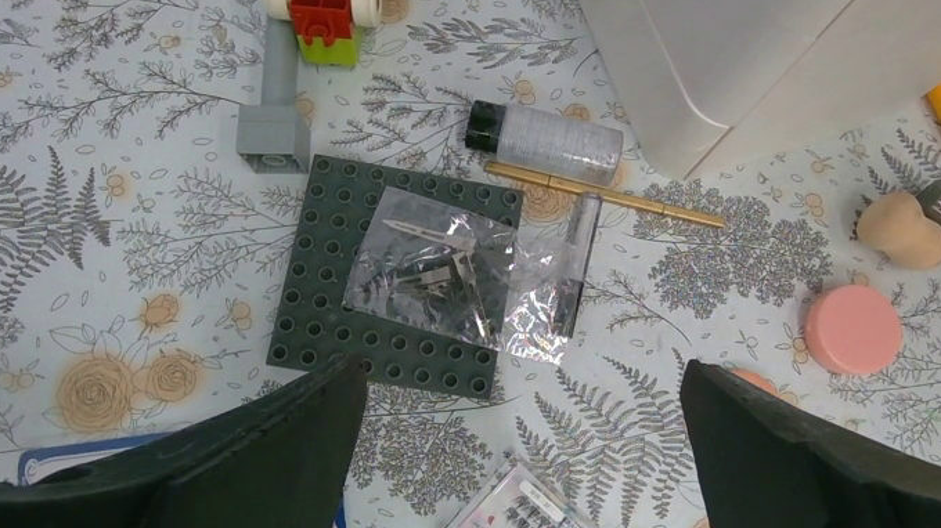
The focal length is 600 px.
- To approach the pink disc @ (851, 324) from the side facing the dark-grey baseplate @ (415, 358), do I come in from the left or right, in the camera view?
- left
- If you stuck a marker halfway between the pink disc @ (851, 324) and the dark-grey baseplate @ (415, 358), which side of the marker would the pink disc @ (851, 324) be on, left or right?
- right
